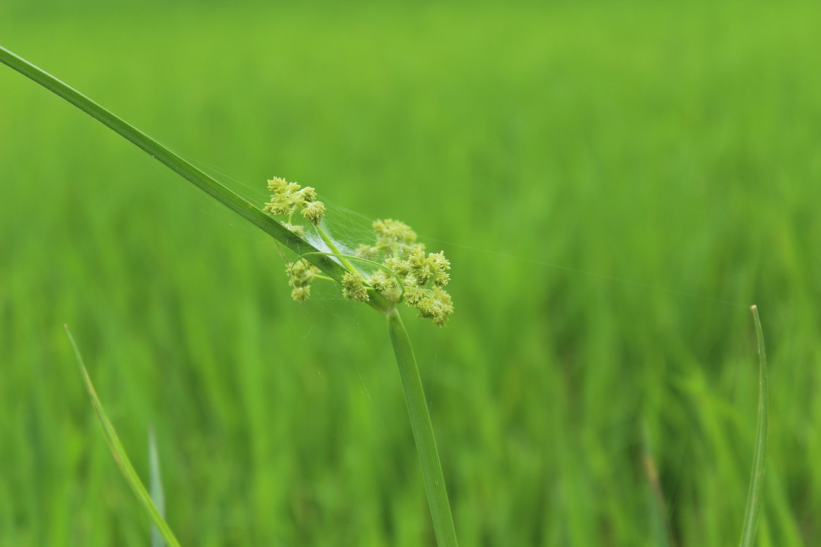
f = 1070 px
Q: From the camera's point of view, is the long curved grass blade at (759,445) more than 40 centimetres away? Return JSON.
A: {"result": false}
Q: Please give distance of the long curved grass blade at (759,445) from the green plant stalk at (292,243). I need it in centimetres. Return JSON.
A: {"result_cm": 10.5}
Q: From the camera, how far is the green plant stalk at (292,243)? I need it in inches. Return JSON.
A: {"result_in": 8.5}
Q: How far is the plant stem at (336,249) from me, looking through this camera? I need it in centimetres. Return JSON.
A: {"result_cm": 22.3}
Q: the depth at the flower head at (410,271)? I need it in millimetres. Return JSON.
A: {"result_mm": 216}
